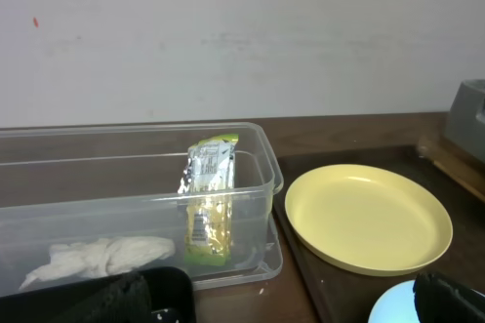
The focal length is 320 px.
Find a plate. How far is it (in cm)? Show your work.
Pixel: (370, 221)
Edge pixels: (286, 200), (450, 241)
Size in pixels = √((450 - 286)² + (241 - 200)²) = 169 px
Physical size ≈ 17.9 cm
Depth = focal length · physical size / size in pixels = 320 · 17.9 / 169 = 33.9 cm
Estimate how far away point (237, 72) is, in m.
0.564
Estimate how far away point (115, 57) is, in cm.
51.1
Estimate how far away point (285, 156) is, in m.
0.470
